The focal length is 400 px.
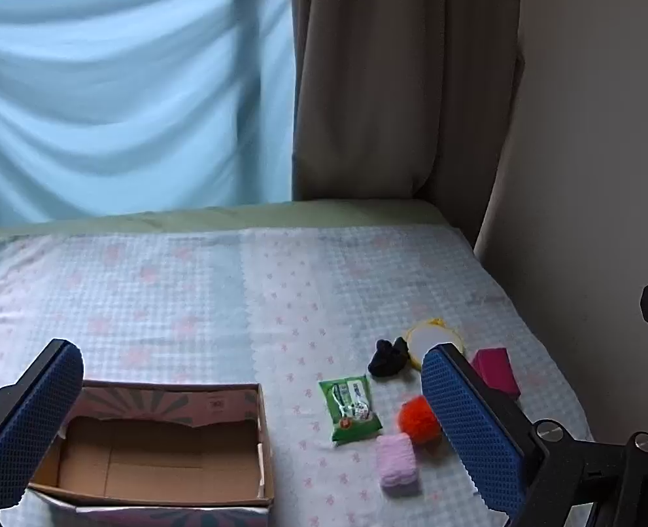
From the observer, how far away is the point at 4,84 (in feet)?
2.588

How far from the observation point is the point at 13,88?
808mm

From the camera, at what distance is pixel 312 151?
0.989 metres

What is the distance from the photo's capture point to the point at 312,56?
2.691ft

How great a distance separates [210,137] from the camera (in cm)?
109.0

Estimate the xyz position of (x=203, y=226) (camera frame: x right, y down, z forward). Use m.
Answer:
(-0.283, -0.085, 0.914)

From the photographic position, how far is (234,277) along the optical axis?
0.797 m

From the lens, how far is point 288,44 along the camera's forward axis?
97.9cm

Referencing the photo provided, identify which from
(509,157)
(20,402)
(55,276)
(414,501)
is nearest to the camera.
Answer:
(20,402)

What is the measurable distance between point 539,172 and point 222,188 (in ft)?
3.010

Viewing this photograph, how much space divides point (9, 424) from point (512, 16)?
1.101m

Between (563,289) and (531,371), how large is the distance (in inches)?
11.22

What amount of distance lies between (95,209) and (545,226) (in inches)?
51.12

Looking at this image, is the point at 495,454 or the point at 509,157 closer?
the point at 495,454

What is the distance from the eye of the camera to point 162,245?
33.19 inches

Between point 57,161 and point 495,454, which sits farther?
point 57,161

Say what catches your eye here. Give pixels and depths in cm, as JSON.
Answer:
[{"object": "box", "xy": [189, 458], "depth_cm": 50.6}]

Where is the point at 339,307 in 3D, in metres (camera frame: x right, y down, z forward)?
(0.030, 0.083, 0.766)
